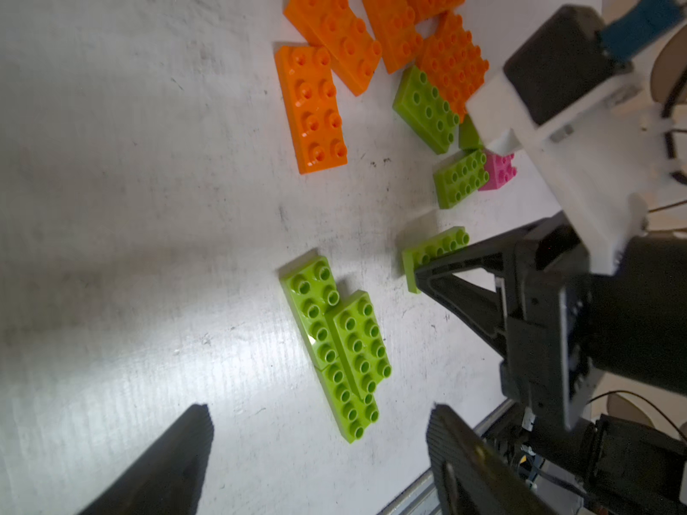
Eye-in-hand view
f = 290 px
Depth check: is the surface at <135, 226> in front of the small pink brick at <498, 172> from the camera's point of view? Answer: Yes
Relative to the camera, is the surface at <550, 316> nearer than the surface at <236, 449>? Answer: Yes
Determine whether the surface at <627, 393> is positioned at a distance of less than 110 centimetres from the camera. Answer: Yes
